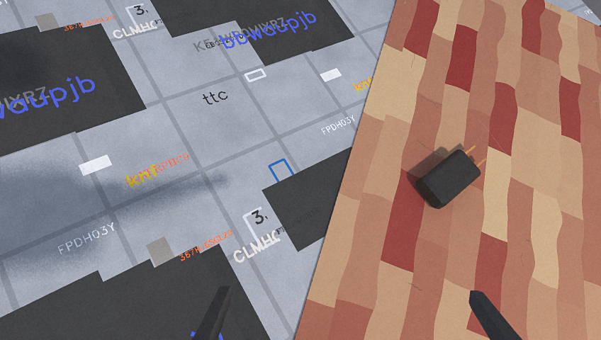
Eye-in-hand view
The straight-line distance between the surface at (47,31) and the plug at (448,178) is 30.1 centimeters.
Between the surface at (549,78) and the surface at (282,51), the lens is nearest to the surface at (282,51).
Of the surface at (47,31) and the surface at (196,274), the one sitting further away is the surface at (47,31).
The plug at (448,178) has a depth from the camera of 28.2 centimeters.
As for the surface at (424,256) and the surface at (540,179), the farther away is the surface at (540,179).
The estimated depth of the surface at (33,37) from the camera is 26.9 centimeters.
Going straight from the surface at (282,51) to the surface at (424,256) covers 19.0 centimeters.
